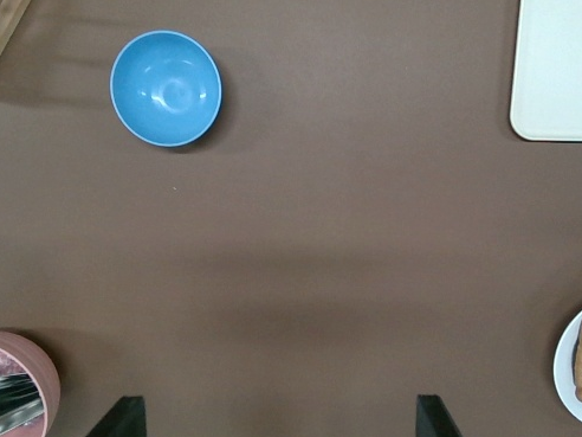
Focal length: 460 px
[request] Depth to the point at (250, 218), please.
[reply] 628 mm.
[request] What's the depth of the point at (245, 272) in this frame?
[reply] 641 mm.
[request] Depth estimate for the point at (179, 190), please.
[reply] 627 mm.
[request] Work out how far the point at (276, 297) is from the camera's viewpoint.
[reply] 645 mm.
[request] How distant is the point at (245, 272) from the point at (250, 218)?
[reply] 77 mm.
